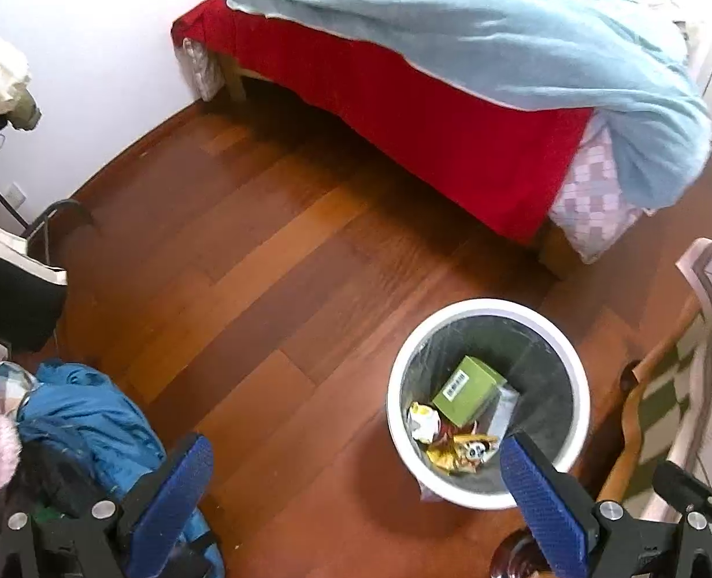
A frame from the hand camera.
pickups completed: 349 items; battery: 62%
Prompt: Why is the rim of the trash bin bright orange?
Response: It isn't; the rim is white.

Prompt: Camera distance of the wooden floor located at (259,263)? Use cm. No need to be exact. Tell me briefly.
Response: 83 cm.

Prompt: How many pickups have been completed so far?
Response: So far, 349 items have been picked up.

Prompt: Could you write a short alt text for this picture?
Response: A robot gripper's view of a bedroom with a round bin holding some trash near a bed.

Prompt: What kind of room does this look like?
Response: A bedroom

